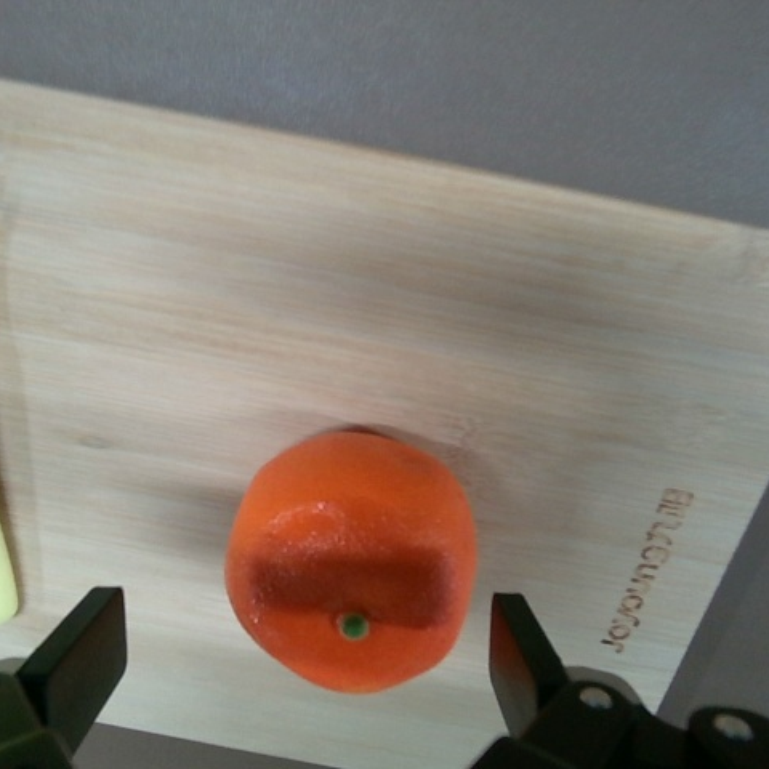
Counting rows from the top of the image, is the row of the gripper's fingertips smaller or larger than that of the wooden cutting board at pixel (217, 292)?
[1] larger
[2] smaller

[1] larger

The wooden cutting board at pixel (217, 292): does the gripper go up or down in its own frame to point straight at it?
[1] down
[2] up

[2] up

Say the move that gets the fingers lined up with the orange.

1.1 centimeters right, then 1.9 centimeters up

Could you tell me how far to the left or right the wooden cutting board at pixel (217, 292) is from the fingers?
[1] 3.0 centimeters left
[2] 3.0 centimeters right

[1] 3.0 centimeters left

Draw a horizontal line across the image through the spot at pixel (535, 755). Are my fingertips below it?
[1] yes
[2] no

[2] no

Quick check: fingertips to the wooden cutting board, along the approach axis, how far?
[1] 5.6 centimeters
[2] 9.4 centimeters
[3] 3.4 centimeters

[3] 3.4 centimeters

